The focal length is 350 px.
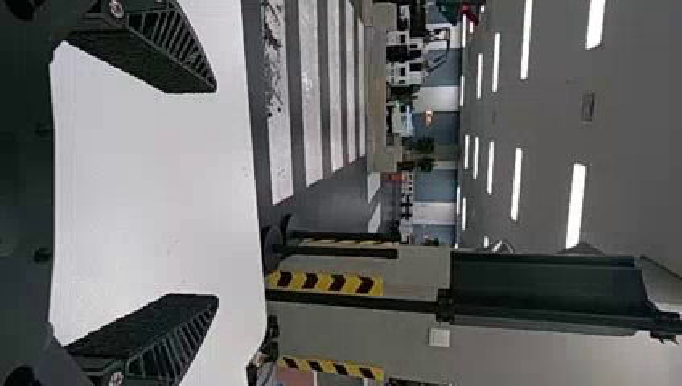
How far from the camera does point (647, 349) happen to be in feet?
6.660

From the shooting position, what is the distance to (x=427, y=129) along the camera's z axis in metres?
14.333

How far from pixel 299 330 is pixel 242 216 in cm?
212.8

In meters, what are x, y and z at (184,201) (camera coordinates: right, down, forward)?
(-0.201, 0.013, 0.432)

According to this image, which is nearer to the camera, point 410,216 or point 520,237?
point 520,237

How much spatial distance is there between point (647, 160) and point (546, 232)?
88.75 inches

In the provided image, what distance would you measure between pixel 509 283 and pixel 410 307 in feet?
1.376

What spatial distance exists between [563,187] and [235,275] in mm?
4478

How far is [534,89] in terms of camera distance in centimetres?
522.6

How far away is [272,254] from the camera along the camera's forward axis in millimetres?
2422

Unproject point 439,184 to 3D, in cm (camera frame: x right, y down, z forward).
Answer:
(389.9, -30.6, 1459.2)

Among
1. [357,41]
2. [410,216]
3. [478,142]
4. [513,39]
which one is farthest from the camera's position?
[410,216]

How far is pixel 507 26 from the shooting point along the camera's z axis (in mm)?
6898

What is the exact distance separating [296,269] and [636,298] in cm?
188.7

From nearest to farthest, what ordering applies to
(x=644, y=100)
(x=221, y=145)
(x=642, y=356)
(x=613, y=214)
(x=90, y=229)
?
(x=90, y=229) < (x=221, y=145) < (x=642, y=356) < (x=644, y=100) < (x=613, y=214)

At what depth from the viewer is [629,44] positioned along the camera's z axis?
2852 millimetres

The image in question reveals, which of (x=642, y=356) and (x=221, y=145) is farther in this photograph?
(x=642, y=356)

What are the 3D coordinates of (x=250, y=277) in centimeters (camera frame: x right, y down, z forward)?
(-16.7, 14.9, 60.5)

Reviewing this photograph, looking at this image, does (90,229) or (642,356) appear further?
(642,356)

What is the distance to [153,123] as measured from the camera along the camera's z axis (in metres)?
0.382

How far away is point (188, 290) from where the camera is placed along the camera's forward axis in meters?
0.442

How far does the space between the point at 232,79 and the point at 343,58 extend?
14.219ft

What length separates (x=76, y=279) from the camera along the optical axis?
296 millimetres
